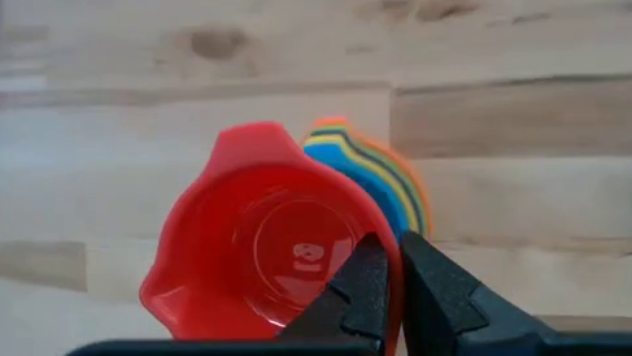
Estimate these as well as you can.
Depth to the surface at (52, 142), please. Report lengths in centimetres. Around 27.5 centimetres
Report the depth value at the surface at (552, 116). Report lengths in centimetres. Around 21.7 centimetres
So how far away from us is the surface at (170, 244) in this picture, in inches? Around 4.4 inches
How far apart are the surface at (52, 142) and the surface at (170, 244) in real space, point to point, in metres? Around 0.210 metres
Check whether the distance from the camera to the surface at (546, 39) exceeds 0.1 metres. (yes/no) Yes
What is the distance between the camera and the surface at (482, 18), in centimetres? Around 22.1 centimetres
